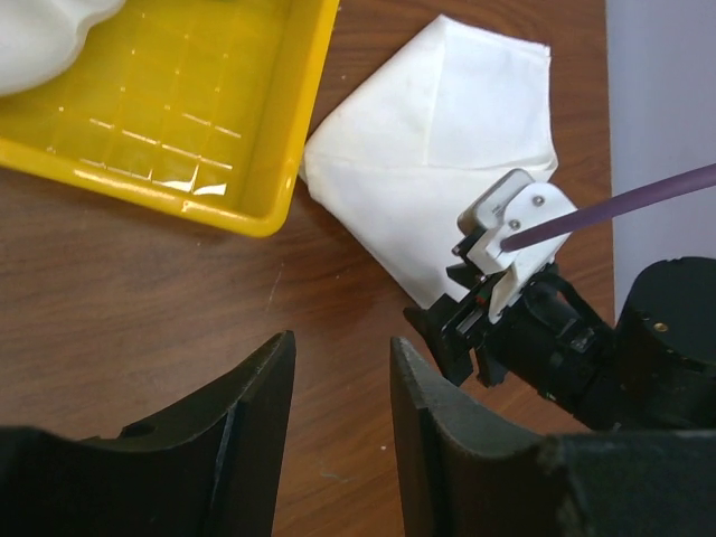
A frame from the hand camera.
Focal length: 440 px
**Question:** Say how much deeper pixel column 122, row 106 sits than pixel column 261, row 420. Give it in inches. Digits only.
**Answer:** 7.2

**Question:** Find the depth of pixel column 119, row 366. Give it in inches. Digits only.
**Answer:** 11.4

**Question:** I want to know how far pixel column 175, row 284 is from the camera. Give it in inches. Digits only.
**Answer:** 12.0

